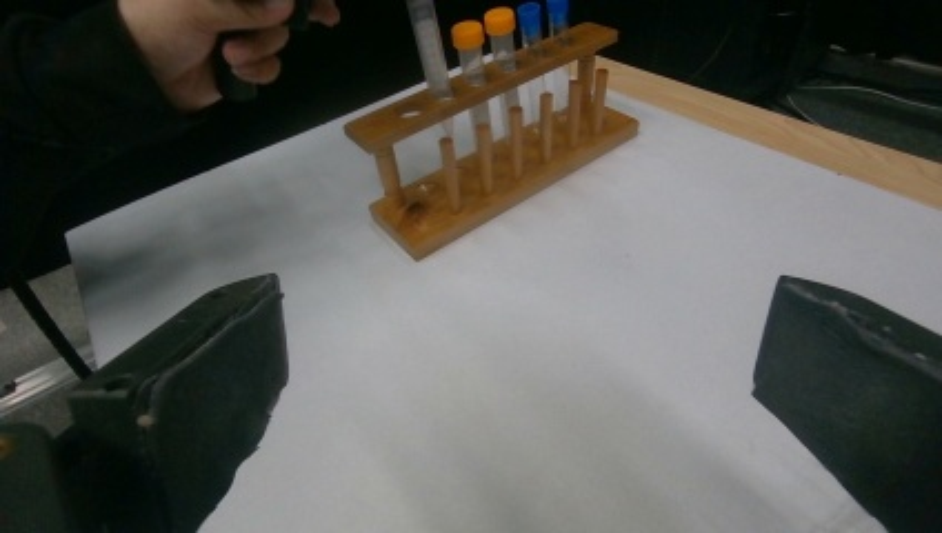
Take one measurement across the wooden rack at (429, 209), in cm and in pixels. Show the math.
True size: about 19.2 cm
Edge pixels: (385, 190), (605, 93)
Size in pixels = sqrt((605 - 385)^2 + (190 - 93)^2) = 240 px
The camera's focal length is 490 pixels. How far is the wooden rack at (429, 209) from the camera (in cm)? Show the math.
Distance from the camera = focal length * true size / size in pixels = 490 * 19.2 / 240 = 39.2 cm
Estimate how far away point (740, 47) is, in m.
1.356
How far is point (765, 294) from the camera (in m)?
0.294
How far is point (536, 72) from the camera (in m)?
0.365
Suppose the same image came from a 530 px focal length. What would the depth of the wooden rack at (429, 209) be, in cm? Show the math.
Distance from the camera = focal length * true size / size in pixels = 530 * 19.2 / 240 = 42.4 cm
